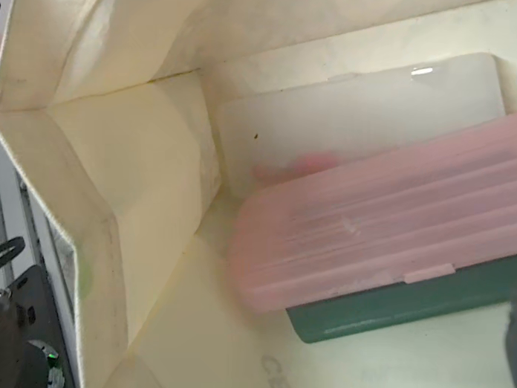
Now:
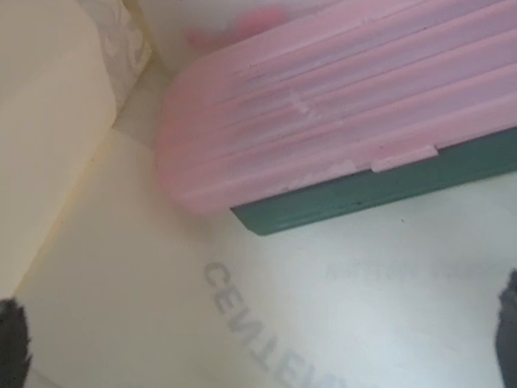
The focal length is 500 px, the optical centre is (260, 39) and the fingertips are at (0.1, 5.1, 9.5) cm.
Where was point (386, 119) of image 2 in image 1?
[416, 240]
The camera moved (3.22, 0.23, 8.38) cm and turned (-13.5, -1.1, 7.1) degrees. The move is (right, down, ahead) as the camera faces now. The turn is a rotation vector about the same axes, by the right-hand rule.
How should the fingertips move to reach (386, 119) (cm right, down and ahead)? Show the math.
Same point in image 1: (416, 240)
Lens distortion: small, but non-square pixels can throw off triangulation
Depth by eye ≈ 20.7 cm
Right of the camera ≈ 5.2 cm
Down from the camera ≈ 3.1 cm
From the fingertips = (right, down, depth) − fingertips = (5.2, 3.1, 20.7) − (0.1, 5.1, 9.5) = (5.1, -2.0, 11.2) cm
Would the fingertips close on that exact spot? no
